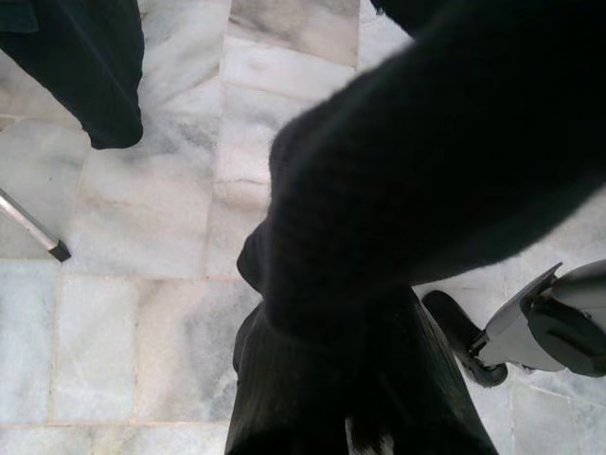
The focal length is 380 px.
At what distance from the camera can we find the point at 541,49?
0.067 meters

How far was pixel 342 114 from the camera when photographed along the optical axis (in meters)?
0.081

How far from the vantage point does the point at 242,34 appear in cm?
86.9

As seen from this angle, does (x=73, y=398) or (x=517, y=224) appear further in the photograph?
(x=73, y=398)

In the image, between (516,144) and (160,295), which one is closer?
(516,144)

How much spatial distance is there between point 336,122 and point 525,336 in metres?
0.433

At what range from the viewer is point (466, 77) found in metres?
0.069

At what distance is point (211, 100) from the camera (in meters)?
0.818

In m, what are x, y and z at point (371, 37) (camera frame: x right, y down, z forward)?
(0.156, -0.447, 0.884)

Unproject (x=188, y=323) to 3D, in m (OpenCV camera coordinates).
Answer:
(-0.208, 0.169, 0.686)

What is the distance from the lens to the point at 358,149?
0.248 ft

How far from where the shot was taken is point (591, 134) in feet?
0.234

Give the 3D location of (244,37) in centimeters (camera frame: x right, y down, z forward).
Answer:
(-13.6, -43.9, 86.7)

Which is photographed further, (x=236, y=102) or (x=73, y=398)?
(x=236, y=102)

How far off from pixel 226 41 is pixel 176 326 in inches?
24.79

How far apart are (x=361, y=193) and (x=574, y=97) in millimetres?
42

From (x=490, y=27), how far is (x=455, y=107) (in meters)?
0.015

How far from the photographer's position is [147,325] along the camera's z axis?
0.681m

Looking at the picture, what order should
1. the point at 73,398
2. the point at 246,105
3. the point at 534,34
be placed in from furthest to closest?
the point at 246,105 > the point at 73,398 > the point at 534,34

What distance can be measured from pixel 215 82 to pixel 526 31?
84.8 cm

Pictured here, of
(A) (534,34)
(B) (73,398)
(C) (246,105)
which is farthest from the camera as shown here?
(C) (246,105)

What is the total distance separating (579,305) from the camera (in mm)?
331

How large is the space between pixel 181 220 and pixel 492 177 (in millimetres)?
721
